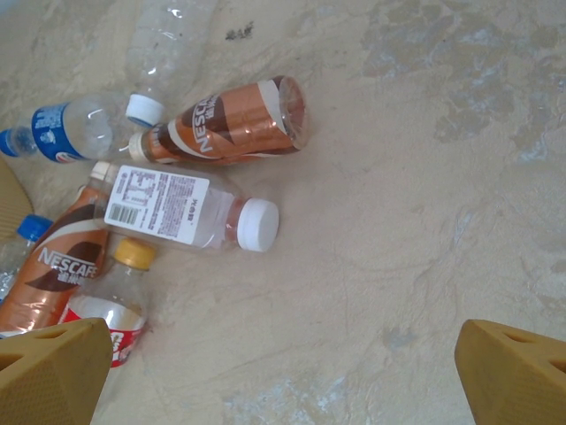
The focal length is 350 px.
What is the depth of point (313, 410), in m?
0.251
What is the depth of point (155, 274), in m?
0.317
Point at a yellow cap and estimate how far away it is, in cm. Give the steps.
Pixel: (133, 252)
Edges: (117, 246), (151, 261)
Span in the image = √((151 - 117)² + (261 - 246)²) = 37 px
True span ≈ 2.9 cm
Distance = focal length × true span / span in the image = 350 × 2.9 / 37 = 27.4 cm
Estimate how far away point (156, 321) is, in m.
0.306
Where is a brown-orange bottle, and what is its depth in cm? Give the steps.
Pixel: (252, 121)
Edges: (211, 96), (224, 163)
Span in the image = √((224 - 211)² + (163 - 96)²) = 68 px
True span ≈ 5.2 cm
Distance = focal length × true span / span in the image = 350 × 5.2 / 68 = 26.8 cm
